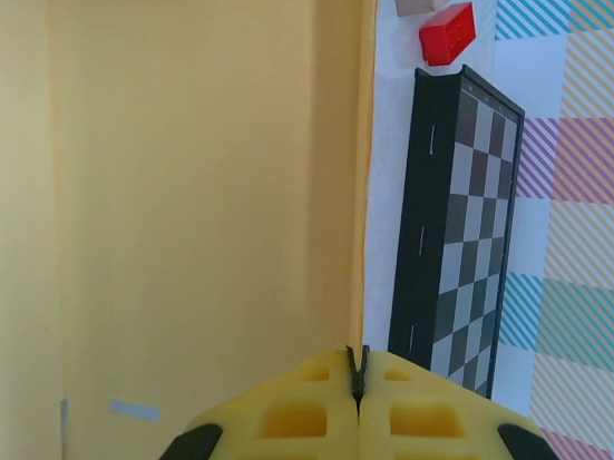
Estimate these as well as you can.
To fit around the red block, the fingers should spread 0.037 meters.
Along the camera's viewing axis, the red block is 0.342 meters out.
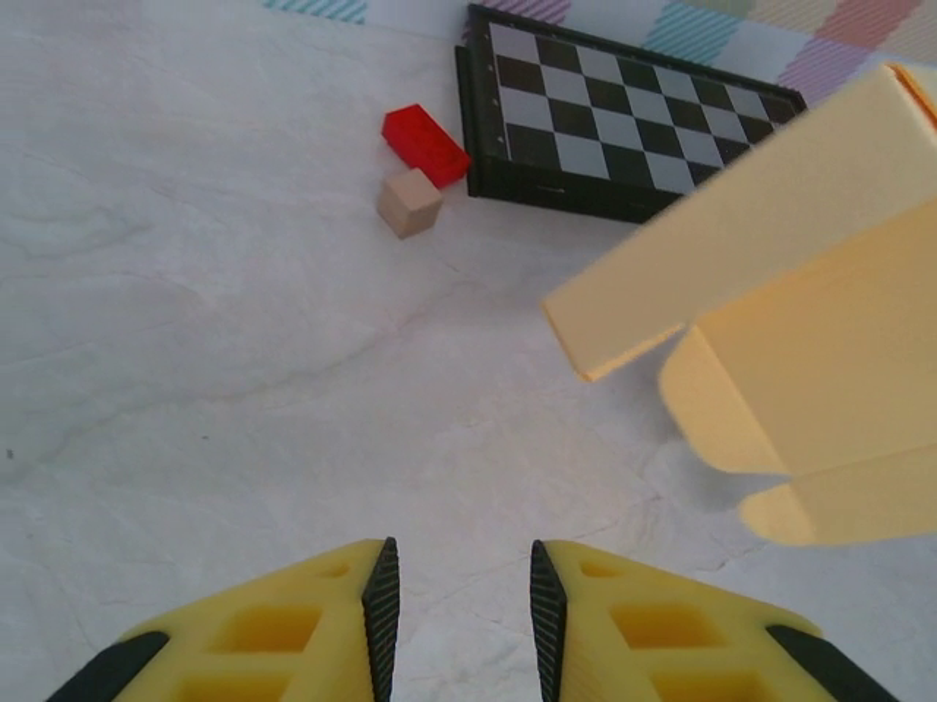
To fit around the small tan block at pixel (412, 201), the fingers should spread 0.044 meters.
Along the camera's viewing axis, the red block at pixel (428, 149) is 0.413 meters out.
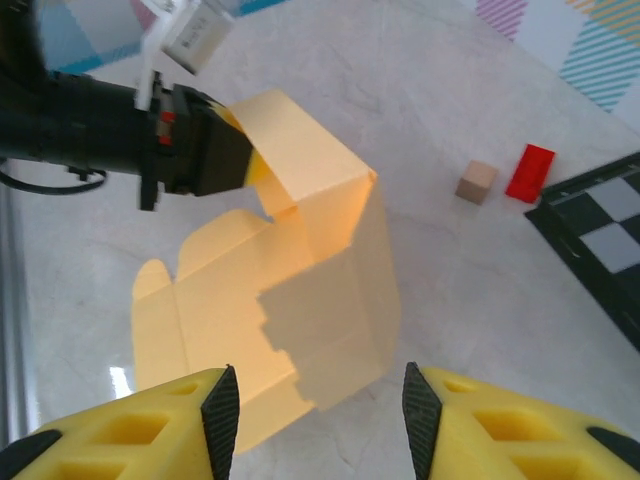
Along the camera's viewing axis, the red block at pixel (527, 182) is 0.411 meters out.
